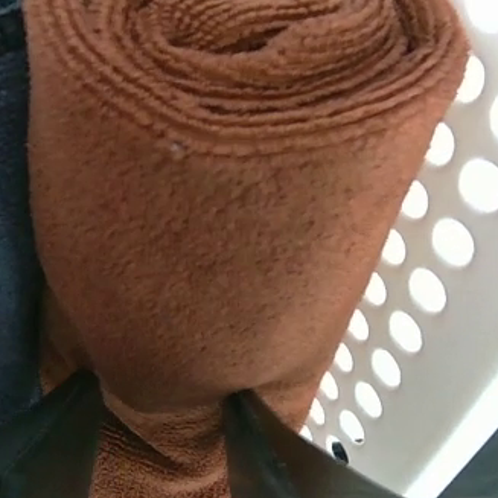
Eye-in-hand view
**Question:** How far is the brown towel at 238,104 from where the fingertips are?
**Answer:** roughly 8.3 cm

